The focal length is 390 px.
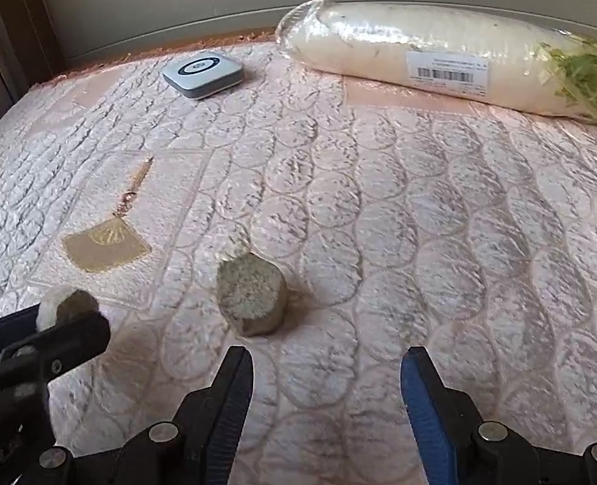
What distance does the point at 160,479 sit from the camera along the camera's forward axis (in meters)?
0.061

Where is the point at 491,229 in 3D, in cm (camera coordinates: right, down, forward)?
(9.6, -0.7, 17.6)

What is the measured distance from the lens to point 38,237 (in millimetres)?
232

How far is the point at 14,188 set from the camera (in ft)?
0.933

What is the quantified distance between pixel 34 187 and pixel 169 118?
0.133 metres

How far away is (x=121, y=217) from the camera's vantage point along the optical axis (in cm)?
22.7

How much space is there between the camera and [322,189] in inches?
8.51

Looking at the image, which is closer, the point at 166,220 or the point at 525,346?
the point at 525,346

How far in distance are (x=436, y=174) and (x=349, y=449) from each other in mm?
156

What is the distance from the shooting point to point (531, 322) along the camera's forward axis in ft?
0.456

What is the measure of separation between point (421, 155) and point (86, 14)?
74.0 cm

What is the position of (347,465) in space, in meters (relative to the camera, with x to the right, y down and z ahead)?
(0.016, 0.076, 0.116)

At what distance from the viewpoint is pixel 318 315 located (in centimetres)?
16.0

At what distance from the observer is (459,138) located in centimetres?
23.2

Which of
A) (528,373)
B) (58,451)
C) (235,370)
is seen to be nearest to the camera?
(58,451)

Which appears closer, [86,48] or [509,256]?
[509,256]

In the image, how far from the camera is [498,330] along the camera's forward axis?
0.460 ft

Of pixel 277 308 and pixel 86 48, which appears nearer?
pixel 277 308

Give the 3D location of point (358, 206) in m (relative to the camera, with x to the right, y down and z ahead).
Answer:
(0.031, -0.019, 0.202)

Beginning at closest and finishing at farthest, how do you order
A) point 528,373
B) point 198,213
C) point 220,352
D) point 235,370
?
point 235,370
point 528,373
point 220,352
point 198,213

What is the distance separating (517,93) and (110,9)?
0.717 meters

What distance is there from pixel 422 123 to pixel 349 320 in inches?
6.24

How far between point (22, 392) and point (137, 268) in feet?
0.393
